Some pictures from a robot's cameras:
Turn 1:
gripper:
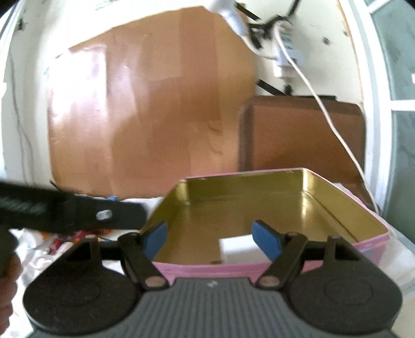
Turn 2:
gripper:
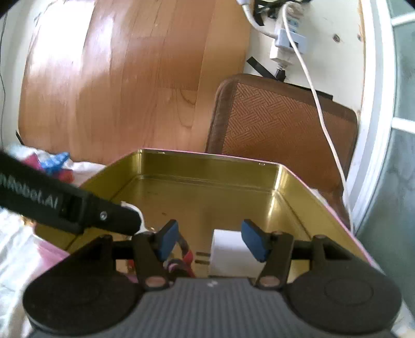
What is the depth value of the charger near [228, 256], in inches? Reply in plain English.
I'd say 6.6 inches.
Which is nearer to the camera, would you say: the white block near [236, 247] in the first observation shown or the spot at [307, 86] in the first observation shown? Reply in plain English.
Should be the white block near [236, 247] in the first observation shown.
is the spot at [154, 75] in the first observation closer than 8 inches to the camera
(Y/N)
N
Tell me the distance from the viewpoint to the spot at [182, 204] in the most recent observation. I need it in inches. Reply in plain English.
About 12.5 inches from the camera.
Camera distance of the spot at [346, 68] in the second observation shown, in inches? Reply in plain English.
Close to 13.1 inches.
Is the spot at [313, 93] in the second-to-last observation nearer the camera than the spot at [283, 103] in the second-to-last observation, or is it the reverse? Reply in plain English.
The spot at [313, 93] in the second-to-last observation is closer.
